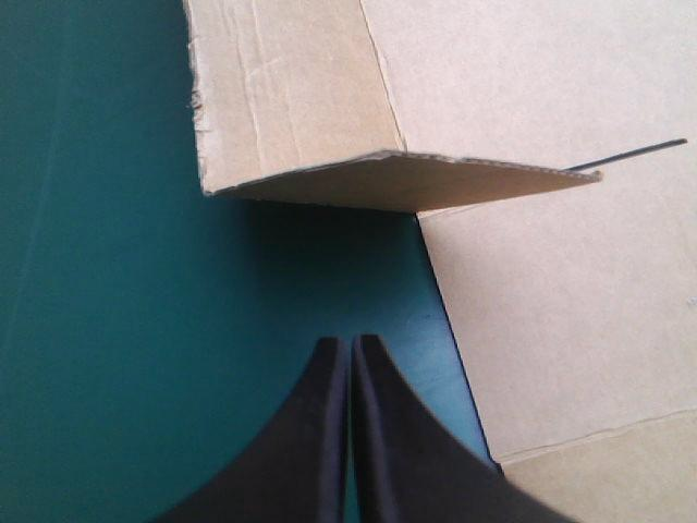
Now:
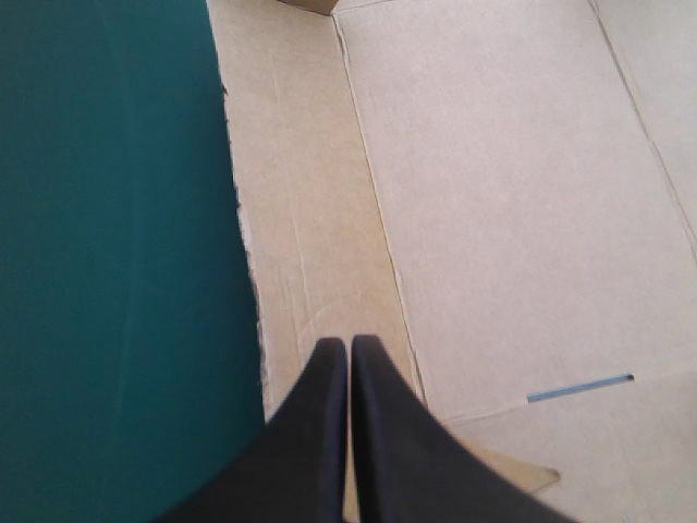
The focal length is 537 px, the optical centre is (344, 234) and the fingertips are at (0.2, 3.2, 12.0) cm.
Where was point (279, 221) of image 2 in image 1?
out of view
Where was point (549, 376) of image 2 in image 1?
[575, 147]
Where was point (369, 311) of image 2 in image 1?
[343, 79]
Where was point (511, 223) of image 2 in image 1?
out of view
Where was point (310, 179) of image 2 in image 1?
out of view
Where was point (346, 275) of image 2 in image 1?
[312, 33]
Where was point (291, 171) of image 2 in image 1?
out of view
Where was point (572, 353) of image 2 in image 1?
[604, 120]
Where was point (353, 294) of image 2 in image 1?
[322, 55]
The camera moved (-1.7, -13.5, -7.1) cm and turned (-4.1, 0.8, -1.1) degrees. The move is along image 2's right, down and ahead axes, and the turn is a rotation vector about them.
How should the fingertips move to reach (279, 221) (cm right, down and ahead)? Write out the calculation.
Same point in image 1: out of view, so can't triangulate
Estimated depth ≈ 30.0 cm
Right of the camera = (x − centre x) × depth ÷ focal length = (279 − 344) × 30.0 ÷ 537 = -3.6 cm
Down from the camera = (y − centre y) × depth ÷ focal length = (221 − 234) × 30.0 ÷ 537 = -0.7 cm
From the fingertips = (right, down, depth) − fingertips = (-3.6, -0.7, 30.0) − (0.2, 3.2, 12.0) = (-3.8, -3.9, 18.0) cm
Between the fingers? no
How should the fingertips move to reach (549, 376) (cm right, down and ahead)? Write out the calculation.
Same point in image 1: (575, 147)
Lens distortion: small
Corrected for the turn = (575, 147) rotated by (4.1, -0.8, 1.1) degrees = (571, 112)
Parallax in y = 112 − 376 = -264 px
Pixels from centre = 112 − 234 = -122 px
Depth = (focal length × move down − pixels from centre × move ahead) ÷ parallax = (537 × (-13.5) − (-122) × (-7.1)) ÷ (-264) = (-7249.5 − 866.2) ÷ (-264) = -8115.7 ÷ (-264) = 30.7 cm
Right of the camera ≈ 11.6 cm
Down from the camera ≈ 8.1 cm
From the fingertips = (right, down, depth) − fingertips = (11.6, 8.1, 30.7) − (0.2, 3.2, 12.0) = (11.4, 4.9, 18.7) cm
Between the fingers? no
